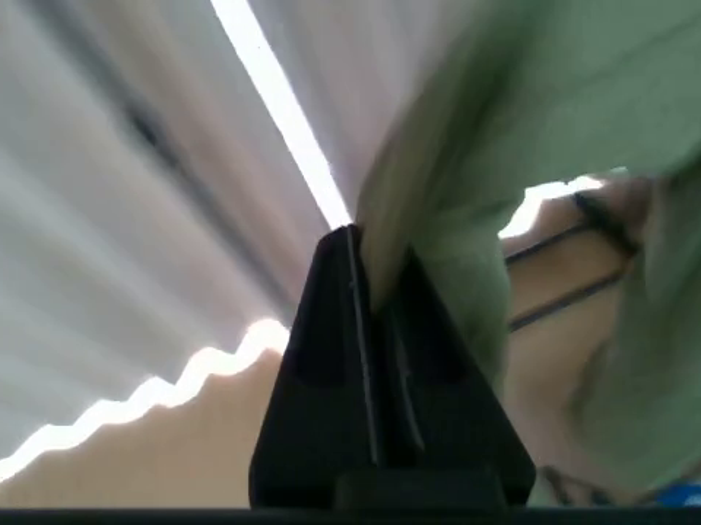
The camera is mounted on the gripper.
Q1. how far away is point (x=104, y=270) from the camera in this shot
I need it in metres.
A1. 0.940

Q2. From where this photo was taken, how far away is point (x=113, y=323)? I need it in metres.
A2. 1.054

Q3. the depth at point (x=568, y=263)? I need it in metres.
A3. 1.185

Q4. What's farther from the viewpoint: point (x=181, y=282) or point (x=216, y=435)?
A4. point (x=216, y=435)

